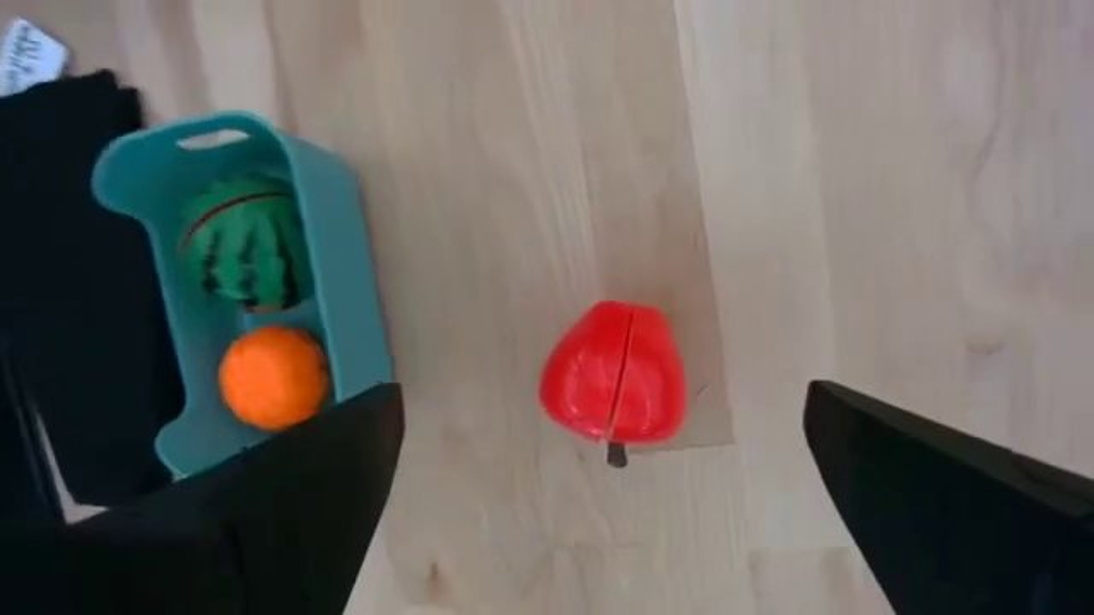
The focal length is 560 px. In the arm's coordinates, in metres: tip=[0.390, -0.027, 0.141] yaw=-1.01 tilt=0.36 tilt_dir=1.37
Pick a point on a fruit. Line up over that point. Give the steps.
Fruit: at (614, 376)
Where the gripper would land: (651, 326)
Offset right in the picture ≈ -0.013 m
Offset up in the picture ≈ -0.018 m
Picture right, in the arm's axes = (cos(yaw), sin(yaw)) = (cos(-1.01), sin(-1.01)) = (0.532, -0.847)
Picture up, in the arm's axes = (-sin(yaw), cos(yaw)) = (0.847, 0.532)
Move = offset right × picture right + offset up × picture up = -0.013 × (0.532, -0.847) + (-0.018) × (0.847, 0.532) = (-0.022, 0.001) m
Goal = tip + move = (0.390, -0.027) + (-0.022, 0.001) = (0.368, -0.026) m
Distance to move = √((-0.022)² + 0.001²) = 0.022 m
Lined up to begin with (within 0.02 m)? 0.022 ≥ 0.02, so no
